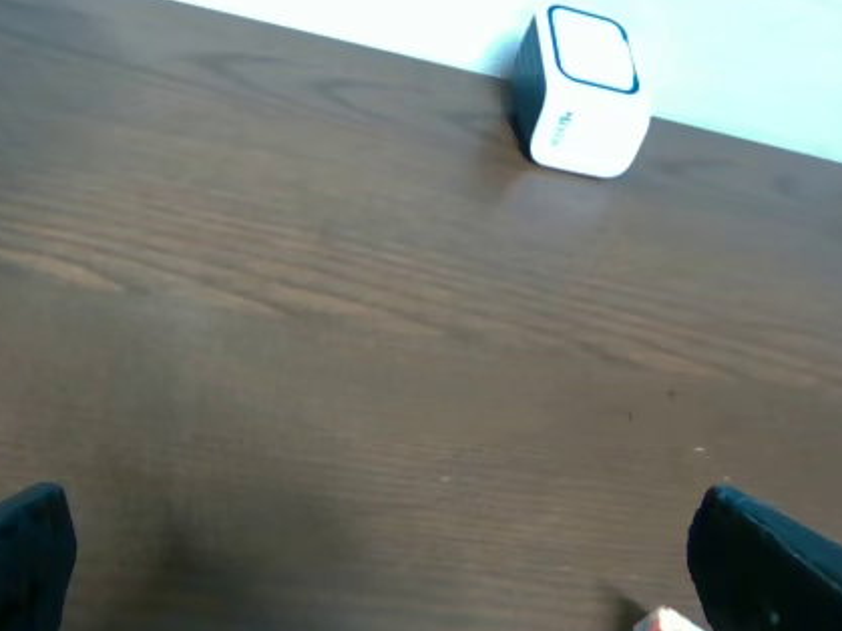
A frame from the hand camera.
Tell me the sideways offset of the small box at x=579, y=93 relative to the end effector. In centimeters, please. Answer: Close to 14.7 centimeters right.
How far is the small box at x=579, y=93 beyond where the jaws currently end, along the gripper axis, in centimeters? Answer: About 41.9 centimeters, forward only.
